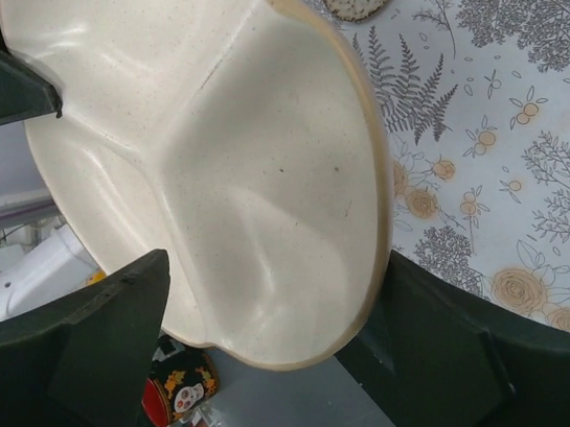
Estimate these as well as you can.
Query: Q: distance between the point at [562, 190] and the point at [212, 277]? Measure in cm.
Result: I get 26.6 centimetres.
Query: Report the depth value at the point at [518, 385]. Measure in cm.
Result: About 6.3 centimetres from the camera.
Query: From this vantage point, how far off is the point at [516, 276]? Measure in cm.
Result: Looks like 34.0 centimetres.
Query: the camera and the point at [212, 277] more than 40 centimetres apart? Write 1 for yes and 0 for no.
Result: 0
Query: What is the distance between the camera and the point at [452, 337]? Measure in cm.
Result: 8.6 centimetres from the camera.
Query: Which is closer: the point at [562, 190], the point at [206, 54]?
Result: The point at [206, 54], by the look of it.
